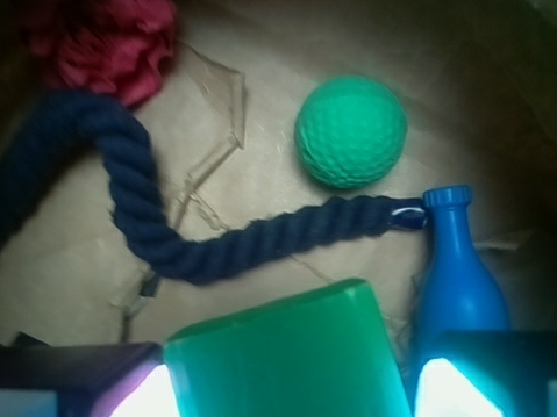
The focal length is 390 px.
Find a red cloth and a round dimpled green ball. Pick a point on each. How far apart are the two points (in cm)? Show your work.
Red cloth: at (99, 29), depth ≈ 12.9 cm
Round dimpled green ball: at (349, 130), depth ≈ 13.0 cm
Difference in the image plane ≈ 9.4 cm
Depth difference = 13.0 - 12.9 = 0.1 cm
Straight-line distance = √(difference in the image plane² + depth difference²) = √(9.4² + 0.1²) = 9.4 cm
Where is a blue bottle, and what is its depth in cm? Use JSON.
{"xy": [455, 279], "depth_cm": 13.7}
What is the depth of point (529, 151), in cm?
14.5
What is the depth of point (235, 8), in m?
0.154
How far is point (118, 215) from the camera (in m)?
0.140
